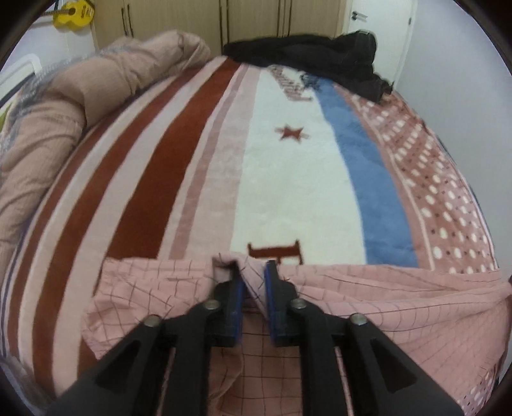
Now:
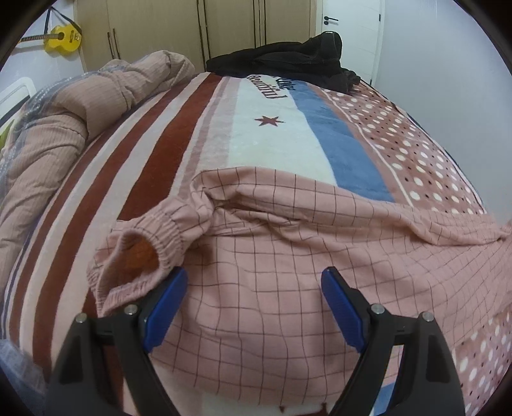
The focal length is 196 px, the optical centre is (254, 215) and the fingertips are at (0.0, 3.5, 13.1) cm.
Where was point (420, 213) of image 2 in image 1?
[437, 280]
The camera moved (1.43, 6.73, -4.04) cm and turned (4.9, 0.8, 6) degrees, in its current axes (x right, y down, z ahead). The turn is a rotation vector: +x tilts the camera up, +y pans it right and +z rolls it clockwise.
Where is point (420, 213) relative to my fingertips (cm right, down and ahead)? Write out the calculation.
Same point in image 1: (437, 280)
Lens distortion: too large to triangulate
Depth ~ 17.5 cm
Right of the camera ~ 20.1 cm
Down from the camera ~ -0.2 cm
From the fingertips = (right, down, depth) - fingertips = (20.1, -0.2, 17.5) - (0.0, 3.5, 13.1) = (20.1, -3.7, 4.4) cm
If I closed now, would that point be between the fingertips? no
